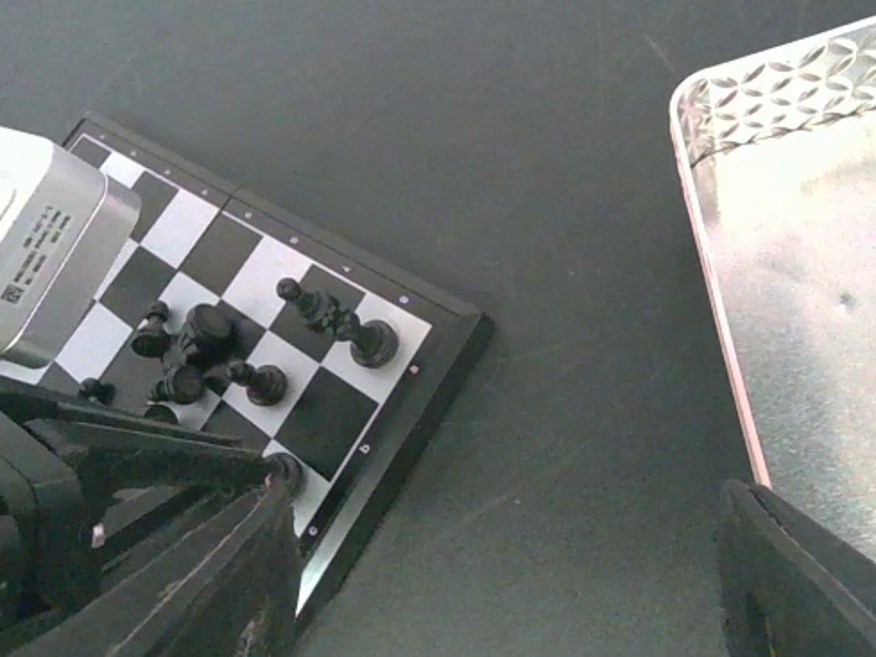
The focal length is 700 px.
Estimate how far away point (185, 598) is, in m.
0.064
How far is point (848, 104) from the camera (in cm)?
23.2
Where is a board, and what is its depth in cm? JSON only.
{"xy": [208, 242], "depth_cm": 30.8}
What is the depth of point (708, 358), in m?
0.227
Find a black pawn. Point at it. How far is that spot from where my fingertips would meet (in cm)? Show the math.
Where the fingertips would meet: at (505, 528), depth: about 9.6 cm
Black pawn: at (264, 382), depth: about 25.3 cm
Forward = object depth - fingertip depth = 25.3 - 9.6 = 15.7 cm
Right of the fingertips: about -8.3 cm
Down from the fingertips: about 0.2 cm
Total distance = sqrt(forward^2 + right^2 + down^2) = sqrt(15.7^2 + (-8.3)^2 + 0.2^2) = 17.8 cm
